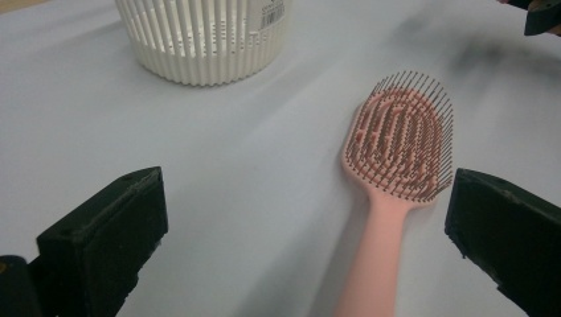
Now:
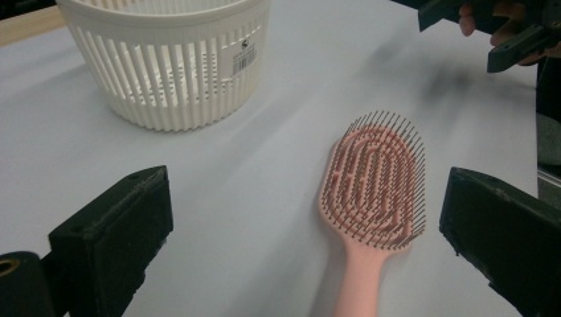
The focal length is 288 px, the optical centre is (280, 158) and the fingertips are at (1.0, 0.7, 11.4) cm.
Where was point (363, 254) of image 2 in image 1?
[386, 202]
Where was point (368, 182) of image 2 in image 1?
[393, 140]
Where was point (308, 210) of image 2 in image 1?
[332, 164]
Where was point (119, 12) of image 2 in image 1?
out of view
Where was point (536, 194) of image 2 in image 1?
out of view
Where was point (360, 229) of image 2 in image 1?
[384, 180]
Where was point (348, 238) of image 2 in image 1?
[372, 187]
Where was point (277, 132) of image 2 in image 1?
[301, 92]
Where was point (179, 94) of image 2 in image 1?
[208, 46]
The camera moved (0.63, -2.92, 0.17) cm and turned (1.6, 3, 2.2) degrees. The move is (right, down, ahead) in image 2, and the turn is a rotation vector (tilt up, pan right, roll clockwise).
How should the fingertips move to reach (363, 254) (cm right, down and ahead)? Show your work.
Same point in image 1: (386, 202)
Lens distortion: small
With the camera's turn undone = (386, 202) rotated by (-1.6, -3, -2.2) degrees = (371, 206)
Shift in y = 206 - 254 = -48 px
Pixels from centre = 206 - 158 = 48 px
Depth = (focal length · move down - pixels from centre · move ahead) / shift = (288 · (-2.92) - 48 · 0.17) / (-48) = (-840.96 - 8.16) / (-48) = -849.12 / (-48) = 17.7 cm
Right of the camera = (x - centre x) · depth / focal length = (363 - 280) · 17.7 / 288 = 5.1 cm
Down from the camera = (y - centre y) · depth / focal length = (254 - 158) · 17.7 / 288 = 5.9 cm
From the fingertips = (right, down, depth) - fingertips = (5.1, 5.9, 17.7) - (1.0, 0.7, 11.4) = (4.1, 5.2, 6.3) cm
Between the fingers? no
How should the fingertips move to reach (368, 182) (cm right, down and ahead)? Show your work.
Same point in image 1: (393, 140)
Lens distortion: small
With the camera's turn undone = (393, 140) rotated by (-1.6, -3, -2.2) degrees = (375, 144)
Shift in y = 144 - 182 = -38 px
Pixels from centre = 144 - 158 = -14 px
Depth = (focal length · move down - pixels from centre · move ahead) / shift = (288 · (-2.92) - (-14) · 0.17) / (-38) = (-840.96 - (-2.38)) / (-38) = -838.58 / (-38) = 22.1 cm
Right of the camera = (x - centre x) · depth / focal length = (368 - 280) · 22.1 / 288 = 6.8 cm
Down from the camera = (y - centre y) · depth / focal length = (182 - 158) · 22.1 / 288 = 1.8 cm
From the fingertips = (right, down, depth) - fingertips = (6.8, 1.8, 22.1) - (1.0, 0.7, 11.4) = (5.8, 1.1, 10.7) cm
Between the fingers? no
